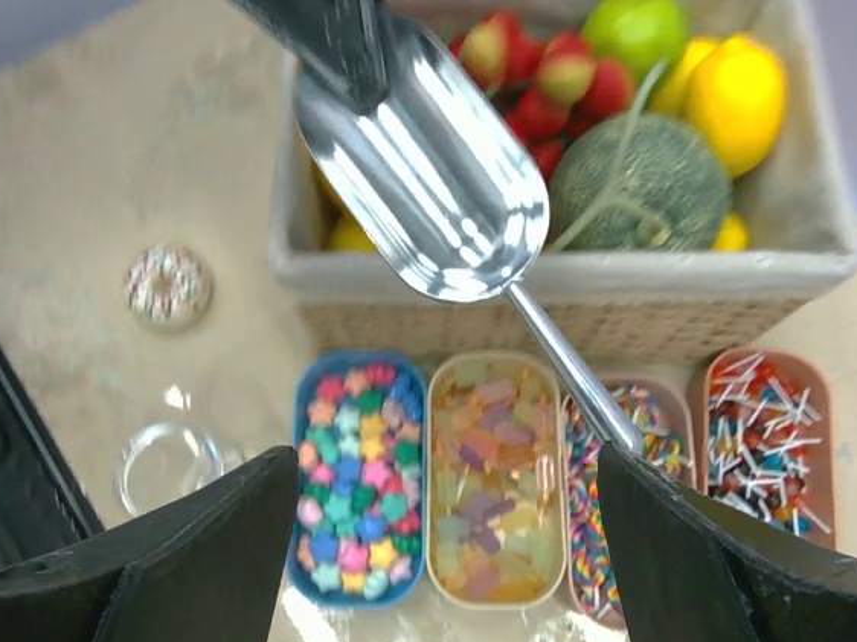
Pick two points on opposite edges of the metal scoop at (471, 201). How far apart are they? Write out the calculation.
Physical span ≈ 5.9 cm
Edges: (388, 261), (531, 159)
Span in the image = √((531 − 388)² + (261 − 159)²) = 176 px
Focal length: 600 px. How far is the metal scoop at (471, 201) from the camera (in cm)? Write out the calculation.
Distance = focal length × physical span / span in the image = 600 × 5.9 / 176 = 20.1 cm
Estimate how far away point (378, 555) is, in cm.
44.3
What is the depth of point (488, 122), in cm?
20.5
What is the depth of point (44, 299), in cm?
52.2
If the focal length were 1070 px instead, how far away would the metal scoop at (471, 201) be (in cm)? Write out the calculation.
Distance = focal length × physical span / span in the image = 1070 × 5.9 / 176 = 35.9 cm
